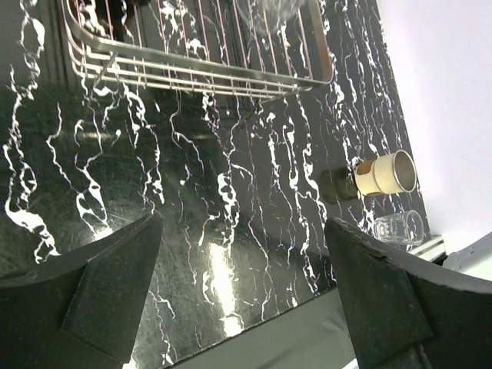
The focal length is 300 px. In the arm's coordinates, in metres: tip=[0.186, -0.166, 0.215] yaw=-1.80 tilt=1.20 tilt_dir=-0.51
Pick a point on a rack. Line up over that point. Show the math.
Rack: pixel (198, 46)
Spot straight below the gripper: (128, 243)
Offset right in the picture ~ 0.063 m
Offset up in the picture ~ 0.271 m
Picture right, in the arm's axes = (cos(yaw), sin(yaw)) = (cos(-1.80), sin(-1.80)) = (-0.227, -0.974)
Picture up, in the arm's axes = (-sin(yaw), cos(yaw)) = (0.974, -0.227)
Move = offset right * picture right + offset up * picture up = 0.063 * (-0.227, -0.974) + 0.271 * (0.974, -0.227) = (0.250, -0.123) m
New position = tip + move = (0.186, -0.166) + (0.250, -0.123) = (0.436, -0.289) m
Distance to move = sqrt(0.250**2 + (-0.123)**2) = 0.279 m
Lined up before the move (within 0.02 m)? 0.279 >= 0.02, so no
